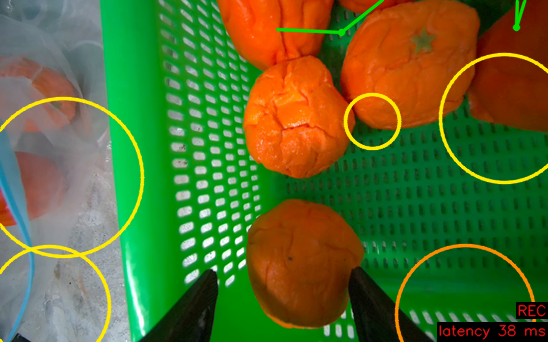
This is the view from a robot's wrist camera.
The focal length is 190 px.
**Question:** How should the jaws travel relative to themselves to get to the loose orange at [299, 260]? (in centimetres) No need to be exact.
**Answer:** 1cm to the right; 1cm up; 0cm forward

